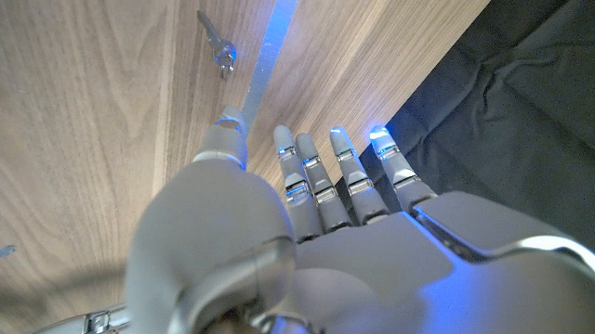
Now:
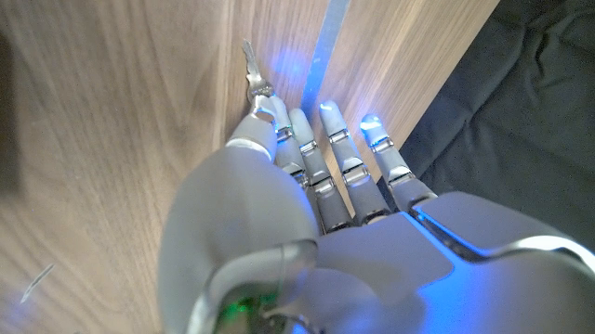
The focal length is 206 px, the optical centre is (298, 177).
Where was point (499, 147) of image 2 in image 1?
[442, 167]
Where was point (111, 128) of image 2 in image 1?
[56, 54]
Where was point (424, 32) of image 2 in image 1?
[381, 44]
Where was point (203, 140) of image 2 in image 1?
[150, 89]
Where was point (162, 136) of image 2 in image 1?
[108, 75]
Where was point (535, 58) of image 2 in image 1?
[483, 94]
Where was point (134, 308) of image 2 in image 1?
[75, 237]
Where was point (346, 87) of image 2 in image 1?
[300, 77]
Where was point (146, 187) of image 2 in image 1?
[91, 120]
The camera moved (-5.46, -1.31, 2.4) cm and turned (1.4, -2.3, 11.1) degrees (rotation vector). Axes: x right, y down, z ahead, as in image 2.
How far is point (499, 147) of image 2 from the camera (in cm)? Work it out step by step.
Same point in image 1: (442, 167)
Lens distortion: small
Without the rotation = (442, 167) rotated by (-1.4, 2.3, -11.1) degrees = (450, 143)
Parallax in x = 450 − 499 = -49 px
Pixels from centre = 450 − 298 = 152 px
Depth = (focal length × move right − pixels from centre × move ahead) ÷ parallax = (206 × (-5.46) − 152 × 2.4) ÷ (-49) = (-1124.76 − 364.8) ÷ (-49) = -1489.56 ÷ (-49) = 30.4 cm
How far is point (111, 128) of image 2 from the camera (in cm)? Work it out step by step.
Same point in image 1: (56, 54)
Lens distortion: small, but non-square pixels can throw off triangulation
Depth ≈ 11.5 cm
